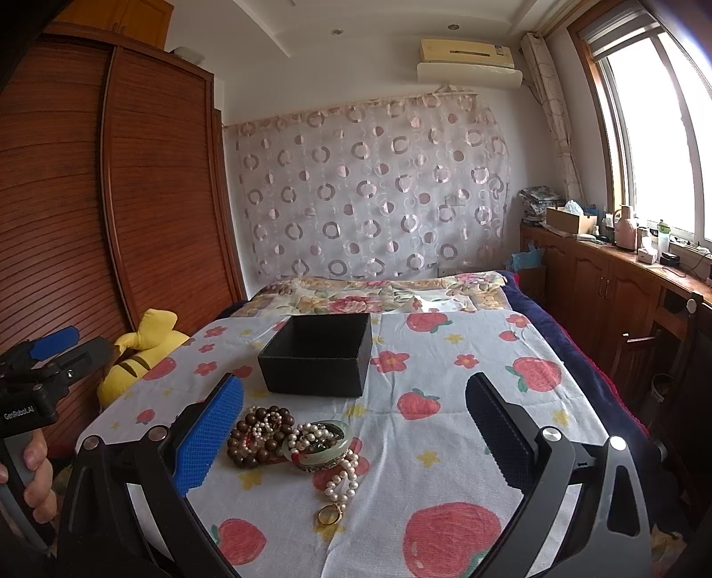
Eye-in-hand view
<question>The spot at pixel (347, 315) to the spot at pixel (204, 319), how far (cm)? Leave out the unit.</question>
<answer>104.8</answer>
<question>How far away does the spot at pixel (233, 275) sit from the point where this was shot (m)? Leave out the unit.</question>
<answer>1.455</answer>
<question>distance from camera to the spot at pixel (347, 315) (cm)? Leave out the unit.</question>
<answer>41.2</answer>
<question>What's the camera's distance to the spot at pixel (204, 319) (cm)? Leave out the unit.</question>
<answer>117.5</answer>
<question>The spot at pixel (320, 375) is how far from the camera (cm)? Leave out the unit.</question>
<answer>30.8</answer>
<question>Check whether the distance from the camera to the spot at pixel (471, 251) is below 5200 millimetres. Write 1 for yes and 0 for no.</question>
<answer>1</answer>
